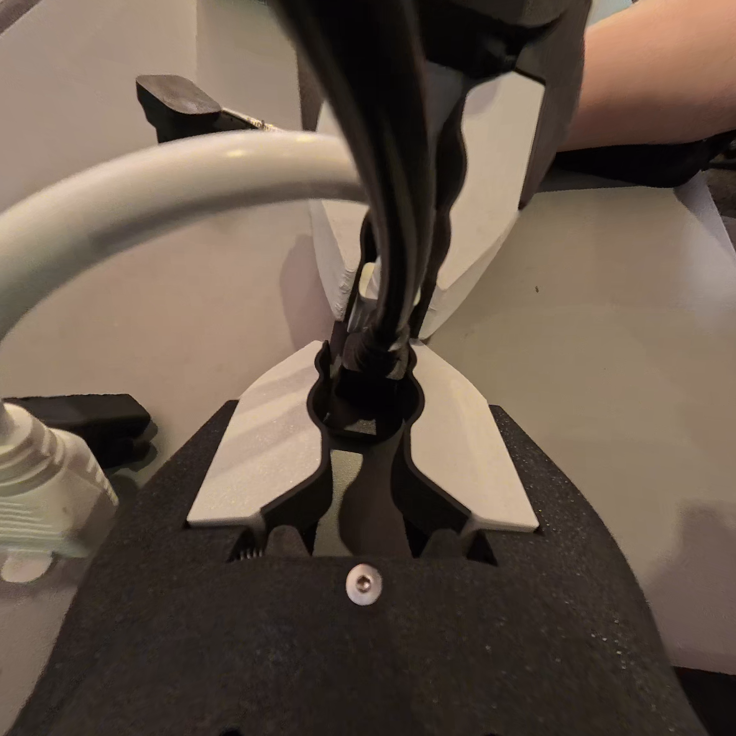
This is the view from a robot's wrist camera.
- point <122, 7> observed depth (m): 0.266
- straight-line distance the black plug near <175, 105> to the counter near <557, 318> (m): 0.246
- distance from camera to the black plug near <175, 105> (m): 0.161
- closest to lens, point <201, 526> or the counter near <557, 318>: point <201, 526>
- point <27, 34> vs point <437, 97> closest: point <437, 97>
